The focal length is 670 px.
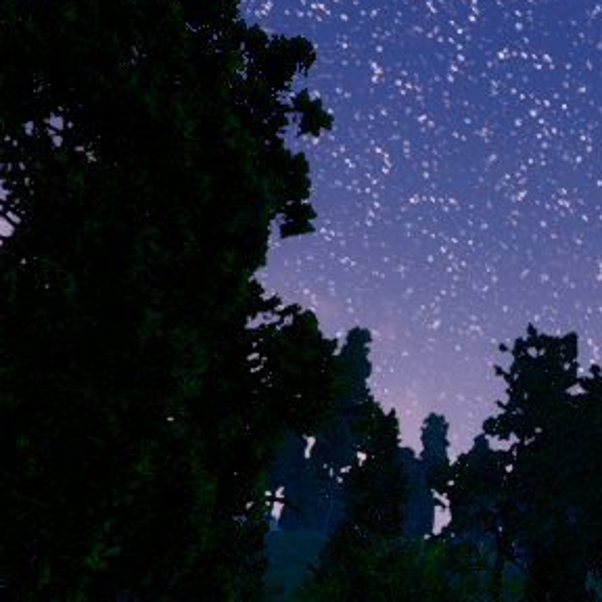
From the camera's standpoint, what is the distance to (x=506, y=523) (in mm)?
70937

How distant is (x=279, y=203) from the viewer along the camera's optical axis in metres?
24.1

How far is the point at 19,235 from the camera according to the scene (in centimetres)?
1243

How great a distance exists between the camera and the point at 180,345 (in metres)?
12.8

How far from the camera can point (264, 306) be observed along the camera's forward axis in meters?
26.2

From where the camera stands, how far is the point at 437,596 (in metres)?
41.2

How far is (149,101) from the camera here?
12891mm

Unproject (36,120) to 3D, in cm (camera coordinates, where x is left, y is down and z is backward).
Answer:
(476, -327, -1415)

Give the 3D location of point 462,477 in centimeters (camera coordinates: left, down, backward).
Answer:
(-1806, 1961, -6999)

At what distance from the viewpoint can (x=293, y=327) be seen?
65.3 feet

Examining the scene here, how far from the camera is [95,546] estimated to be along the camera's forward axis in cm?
874
